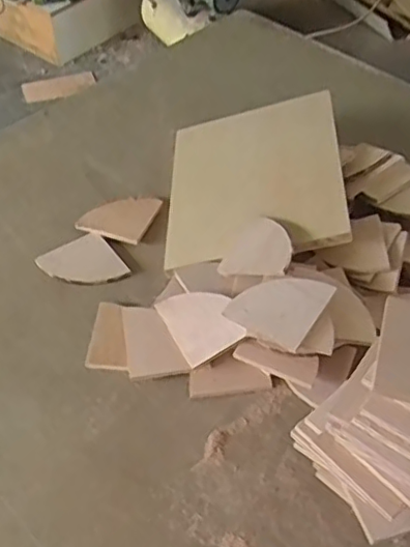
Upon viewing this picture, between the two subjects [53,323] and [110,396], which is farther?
[53,323]

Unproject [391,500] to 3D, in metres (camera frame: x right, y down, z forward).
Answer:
(0.169, 0.206, 0.545)

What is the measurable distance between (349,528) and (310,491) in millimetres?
55

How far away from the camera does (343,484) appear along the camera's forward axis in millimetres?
597

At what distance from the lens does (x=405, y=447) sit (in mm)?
487

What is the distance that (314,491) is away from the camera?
642 millimetres

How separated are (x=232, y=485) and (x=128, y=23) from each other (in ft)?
8.175

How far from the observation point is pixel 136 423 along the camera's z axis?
2.304 feet

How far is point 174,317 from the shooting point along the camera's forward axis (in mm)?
755

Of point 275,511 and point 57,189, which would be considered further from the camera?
point 57,189

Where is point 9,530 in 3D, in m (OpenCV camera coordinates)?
(-0.207, 0.272, 0.622)

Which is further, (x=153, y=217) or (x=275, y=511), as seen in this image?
(x=153, y=217)

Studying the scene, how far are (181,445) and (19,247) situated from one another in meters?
0.400

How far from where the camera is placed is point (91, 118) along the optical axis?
1125 millimetres

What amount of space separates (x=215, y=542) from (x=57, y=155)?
0.699m

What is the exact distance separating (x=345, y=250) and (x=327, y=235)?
2.9 cm

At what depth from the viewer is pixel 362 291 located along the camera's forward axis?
805 millimetres

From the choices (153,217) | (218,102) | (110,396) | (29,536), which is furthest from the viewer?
(218,102)

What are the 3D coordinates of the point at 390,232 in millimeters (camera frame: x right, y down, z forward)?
(248, -52, 846)

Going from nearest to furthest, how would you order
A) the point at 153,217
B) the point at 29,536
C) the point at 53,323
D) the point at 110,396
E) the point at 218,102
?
1. the point at 29,536
2. the point at 110,396
3. the point at 53,323
4. the point at 153,217
5. the point at 218,102

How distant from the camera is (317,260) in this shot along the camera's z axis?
2.727 ft

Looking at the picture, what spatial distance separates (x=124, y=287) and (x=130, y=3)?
218.9 cm

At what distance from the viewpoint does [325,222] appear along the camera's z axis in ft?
2.703
